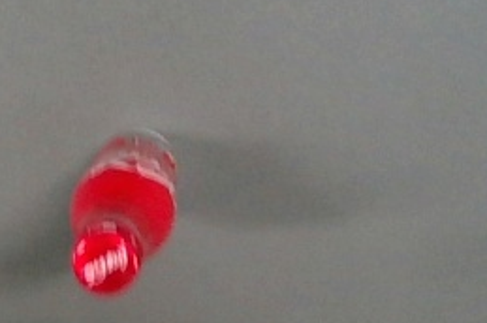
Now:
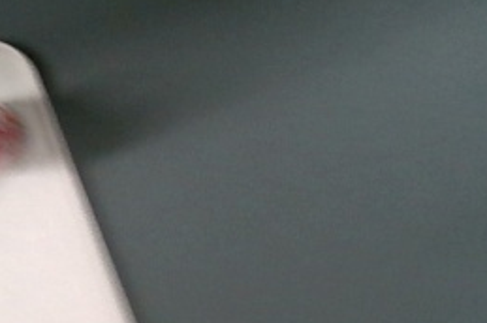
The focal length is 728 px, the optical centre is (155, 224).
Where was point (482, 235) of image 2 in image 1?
[245, 151]
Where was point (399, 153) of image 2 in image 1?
[155, 32]
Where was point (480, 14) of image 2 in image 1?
out of view
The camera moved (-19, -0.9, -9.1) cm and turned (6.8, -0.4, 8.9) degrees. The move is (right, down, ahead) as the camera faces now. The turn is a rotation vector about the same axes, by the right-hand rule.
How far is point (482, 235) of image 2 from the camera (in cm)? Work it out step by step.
In image 1: (245, 151)
Lens distortion: small
With the camera's turn undone = (245, 151) rotated by (-6.8, 0.4, -8.9) degrees = (244, 224)
Shift in x = 244 - 482 = -238 px
Pixels from centre = 244 - 155 = 89 px
Depth = (focal length * move right - pixels from centre * move ahead) / shift = (728 * (-19) - 89 * (-9.1)) / (-238) = (-13832 - (-809.9)) / (-238) = -13022.1 / (-238) = 54.7 cm
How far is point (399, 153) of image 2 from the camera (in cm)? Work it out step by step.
In image 1: (155, 32)
Lens distortion: small
With the camera's turn undone = (155, 32) rotated by (-6.8, 0.4, -8.9) degrees = (138, 124)
Shift in x = 138 - 399 = -261 px
Pixels from centre = 138 - 155 = -17 px
Depth = (focal length * move right - pixels from centre * move ahead) / shift = (728 * (-19) - (-17) * (-9.1)) / (-261) = (-13832 - 154.7) / (-261) = -13986.7 / (-261) = 53.6 cm
